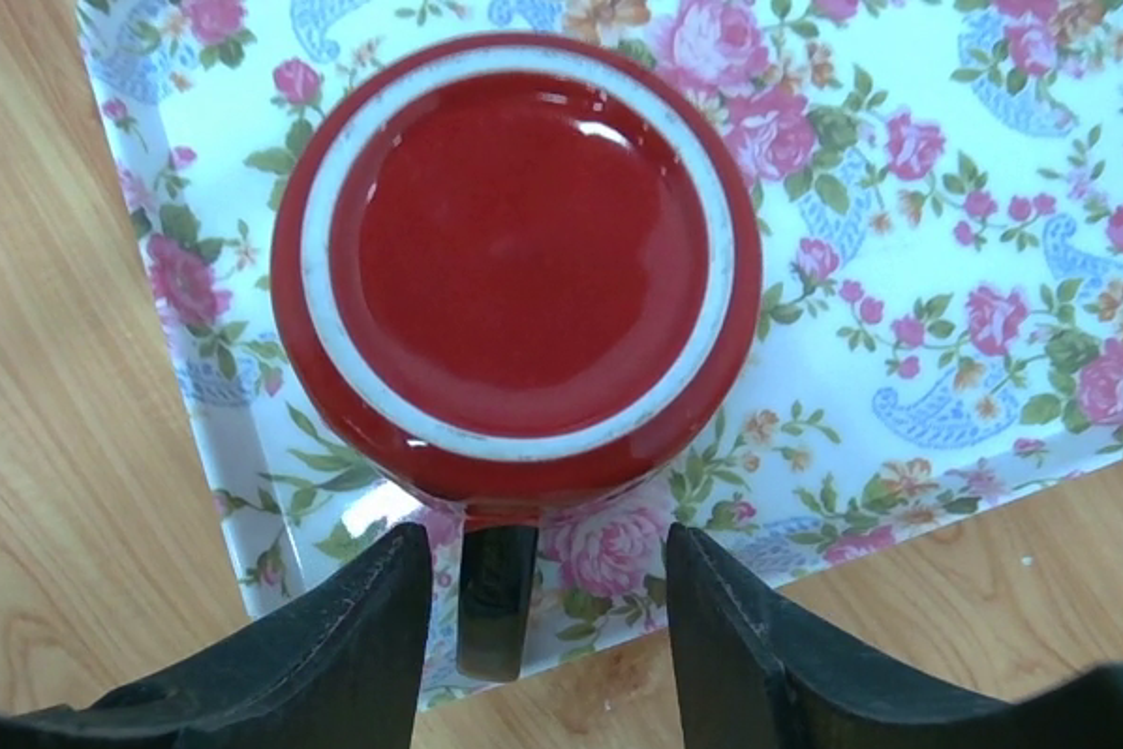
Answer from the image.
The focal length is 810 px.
Input: A person stands in front of the camera, facing it. Which of their hands, left or right, is farther from the tray @ column 1058, row 282?
(a) left
(b) right
Output: (b) right
Input: From the middle of the image, which direction, right or left, should a sideways sweep go so that it meets the tray @ column 1058, row 282 on its way to the border?
(a) left
(b) right
Output: (b) right
